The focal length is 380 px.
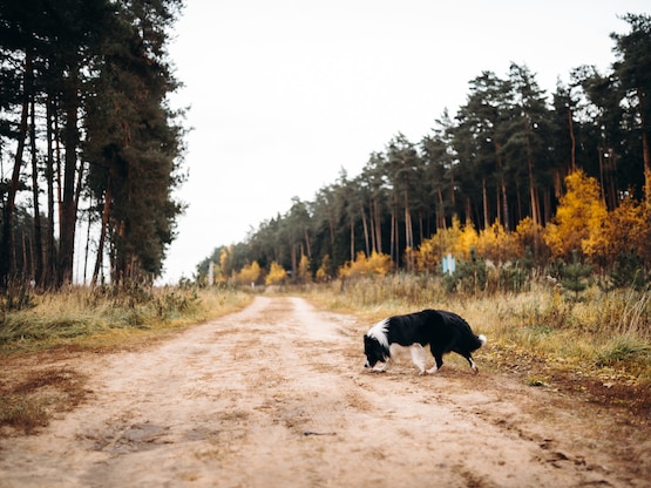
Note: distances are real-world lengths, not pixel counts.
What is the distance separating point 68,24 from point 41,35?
105cm

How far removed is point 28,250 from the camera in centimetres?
7200

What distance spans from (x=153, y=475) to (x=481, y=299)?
11.2 meters

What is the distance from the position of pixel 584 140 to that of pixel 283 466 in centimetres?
4751

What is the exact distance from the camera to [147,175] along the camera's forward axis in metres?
17.9

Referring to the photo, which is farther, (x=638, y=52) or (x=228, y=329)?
(x=638, y=52)

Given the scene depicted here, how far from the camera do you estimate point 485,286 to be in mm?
12901

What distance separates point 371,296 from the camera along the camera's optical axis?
18.4 m

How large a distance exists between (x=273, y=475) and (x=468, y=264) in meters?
12.8

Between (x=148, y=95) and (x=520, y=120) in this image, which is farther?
(x=520, y=120)

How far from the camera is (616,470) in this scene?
8.31ft

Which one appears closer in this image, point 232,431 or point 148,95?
point 232,431

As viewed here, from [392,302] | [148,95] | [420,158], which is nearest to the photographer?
[392,302]

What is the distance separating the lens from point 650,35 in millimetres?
27601

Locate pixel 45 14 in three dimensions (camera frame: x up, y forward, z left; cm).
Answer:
(665, 1126, 812)

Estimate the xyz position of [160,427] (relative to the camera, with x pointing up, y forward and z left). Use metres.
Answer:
(-1.70, 3.59, 1.53)

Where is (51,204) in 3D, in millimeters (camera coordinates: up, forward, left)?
(1432, 14176, 10019)

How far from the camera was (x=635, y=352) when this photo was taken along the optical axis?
5.56 meters

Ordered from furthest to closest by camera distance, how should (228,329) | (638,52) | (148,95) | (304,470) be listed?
1. (638,52)
2. (148,95)
3. (228,329)
4. (304,470)

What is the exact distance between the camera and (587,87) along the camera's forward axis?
3778 centimetres

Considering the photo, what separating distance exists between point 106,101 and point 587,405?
48.4 feet

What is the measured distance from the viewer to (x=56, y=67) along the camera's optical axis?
39.0ft

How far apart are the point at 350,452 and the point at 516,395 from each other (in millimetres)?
2548
